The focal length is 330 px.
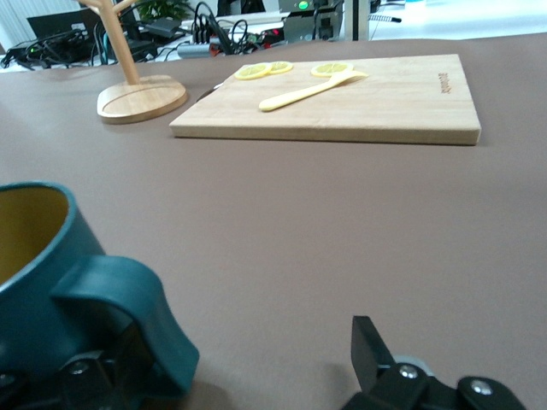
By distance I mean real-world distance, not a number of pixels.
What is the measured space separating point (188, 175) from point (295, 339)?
207 millimetres

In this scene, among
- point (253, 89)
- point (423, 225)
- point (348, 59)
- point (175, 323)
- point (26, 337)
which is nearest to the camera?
point (26, 337)

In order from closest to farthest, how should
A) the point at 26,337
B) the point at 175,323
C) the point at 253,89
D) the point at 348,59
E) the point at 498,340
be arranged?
the point at 26,337
the point at 175,323
the point at 498,340
the point at 253,89
the point at 348,59

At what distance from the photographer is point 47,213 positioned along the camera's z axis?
5.63 inches

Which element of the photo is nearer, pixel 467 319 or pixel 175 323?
pixel 175 323

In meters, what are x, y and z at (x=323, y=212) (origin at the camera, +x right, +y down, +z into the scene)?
(0.036, 0.003, 0.253)

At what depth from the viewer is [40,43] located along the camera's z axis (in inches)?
37.12

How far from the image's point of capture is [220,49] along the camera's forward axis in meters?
0.775

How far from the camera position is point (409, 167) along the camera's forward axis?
0.932ft

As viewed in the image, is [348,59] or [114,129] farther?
[348,59]

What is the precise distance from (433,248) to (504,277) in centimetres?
4.0

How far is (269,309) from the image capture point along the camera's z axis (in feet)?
0.622

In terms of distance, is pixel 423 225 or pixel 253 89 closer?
pixel 423 225

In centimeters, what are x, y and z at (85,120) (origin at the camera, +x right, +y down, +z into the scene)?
(-29.5, -13.6, 50.7)

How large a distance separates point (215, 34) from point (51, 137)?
48.0cm

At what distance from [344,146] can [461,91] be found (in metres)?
0.149

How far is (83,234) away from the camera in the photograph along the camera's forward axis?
11.8cm

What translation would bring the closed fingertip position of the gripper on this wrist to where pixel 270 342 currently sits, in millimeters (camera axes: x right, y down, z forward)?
(7, 8, 9)

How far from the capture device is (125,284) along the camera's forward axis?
10.6cm

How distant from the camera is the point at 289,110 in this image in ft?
1.232

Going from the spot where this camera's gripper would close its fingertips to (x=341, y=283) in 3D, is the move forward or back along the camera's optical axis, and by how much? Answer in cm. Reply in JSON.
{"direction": "forward", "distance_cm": 3.3}

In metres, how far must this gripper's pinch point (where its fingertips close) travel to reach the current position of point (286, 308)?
0.030

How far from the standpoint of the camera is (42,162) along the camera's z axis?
401mm

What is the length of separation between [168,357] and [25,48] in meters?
1.287

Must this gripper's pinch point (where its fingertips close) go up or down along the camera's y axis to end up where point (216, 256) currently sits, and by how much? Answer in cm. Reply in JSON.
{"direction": "up", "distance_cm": 2.9}

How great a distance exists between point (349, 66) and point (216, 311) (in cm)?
40.3

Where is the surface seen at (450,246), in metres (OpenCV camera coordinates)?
(0.110, 0.024, 0.208)
